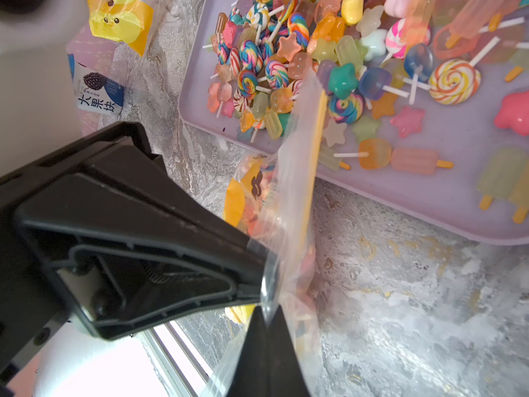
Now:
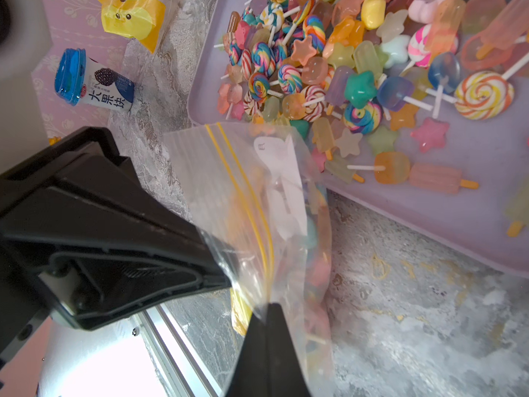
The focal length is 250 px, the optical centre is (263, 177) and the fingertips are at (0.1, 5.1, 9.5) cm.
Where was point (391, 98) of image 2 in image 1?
[372, 88]
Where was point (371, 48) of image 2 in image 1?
[351, 43]
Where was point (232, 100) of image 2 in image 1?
[222, 98]
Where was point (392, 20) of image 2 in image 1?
[370, 16]
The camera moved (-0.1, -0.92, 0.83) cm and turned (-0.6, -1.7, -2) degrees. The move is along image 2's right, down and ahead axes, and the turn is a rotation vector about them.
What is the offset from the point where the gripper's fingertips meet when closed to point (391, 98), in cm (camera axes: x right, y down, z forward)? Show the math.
Match in image 1: (372, 88)
Lens distortion: small, but non-square pixels can throw off triangulation
Depth by eye ≈ 16.9 cm
Right of the camera ≈ 8.7 cm
Down from the camera ≈ -5.0 cm
From the fingertips = (right, down, depth) - fingertips = (8.7, -5.0, 16.9) - (0.1, 5.1, 9.5) = (8.6, -10.1, 7.4) cm
Would the fingertips close on that exact spot? no
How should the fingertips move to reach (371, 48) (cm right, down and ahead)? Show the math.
Match in image 1: (351, 43)
Lens distortion: small
Without the rotation = (351, 43) rotated by (0.6, 1.7, 2) degrees = (365, 41)
Parallax in y = 41 - 48 = -7 px, too small to triangulate
Depth by eye ≈ 17.8 cm
Right of the camera ≈ 7.7 cm
Down from the camera ≈ -8.5 cm
From the fingertips = (right, down, depth) - fingertips = (7.7, -8.5, 17.8) - (0.1, 5.1, 9.5) = (7.6, -13.6, 8.3) cm
Would the fingertips close on that exact spot? no
